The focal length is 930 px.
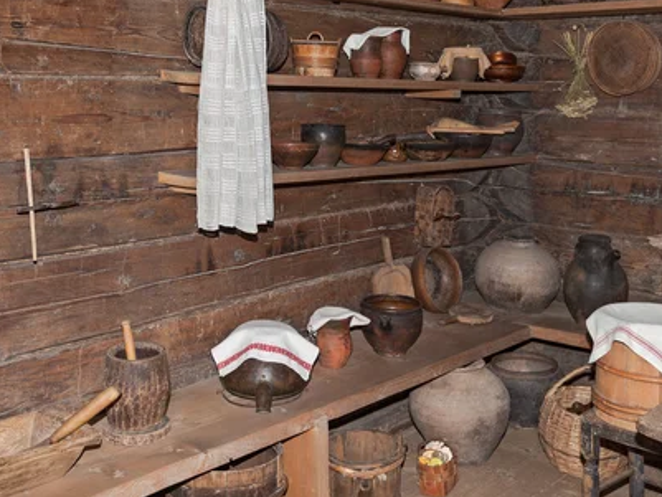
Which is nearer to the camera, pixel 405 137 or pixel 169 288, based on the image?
pixel 169 288

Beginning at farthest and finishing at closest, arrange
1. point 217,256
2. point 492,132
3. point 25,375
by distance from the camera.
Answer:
point 492,132
point 217,256
point 25,375

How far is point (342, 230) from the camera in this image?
4.55 m

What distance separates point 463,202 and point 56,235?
263 centimetres

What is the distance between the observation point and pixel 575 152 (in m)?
5.11

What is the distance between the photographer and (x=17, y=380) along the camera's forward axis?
3.30 m

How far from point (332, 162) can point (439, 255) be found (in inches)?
43.4

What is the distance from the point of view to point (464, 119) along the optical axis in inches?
207

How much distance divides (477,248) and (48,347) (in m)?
2.82

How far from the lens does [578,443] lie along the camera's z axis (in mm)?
4415

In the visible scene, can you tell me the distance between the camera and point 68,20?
3287mm

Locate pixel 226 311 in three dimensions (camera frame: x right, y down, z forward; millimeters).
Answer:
(-445, 268, 4003)

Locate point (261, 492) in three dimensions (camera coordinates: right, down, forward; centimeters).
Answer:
(-25, 90, 345)

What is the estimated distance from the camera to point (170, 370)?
12.5ft

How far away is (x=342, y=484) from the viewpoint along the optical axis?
13.2 feet

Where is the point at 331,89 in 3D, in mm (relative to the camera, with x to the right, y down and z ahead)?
(0, -747, 4358)

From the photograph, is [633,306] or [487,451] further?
[487,451]

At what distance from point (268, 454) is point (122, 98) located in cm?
149

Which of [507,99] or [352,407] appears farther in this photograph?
[507,99]

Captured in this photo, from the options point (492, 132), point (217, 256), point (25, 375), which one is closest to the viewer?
point (25, 375)

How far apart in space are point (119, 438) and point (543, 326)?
234 centimetres

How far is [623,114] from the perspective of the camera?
4.88 m

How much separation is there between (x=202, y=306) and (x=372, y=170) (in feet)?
3.10
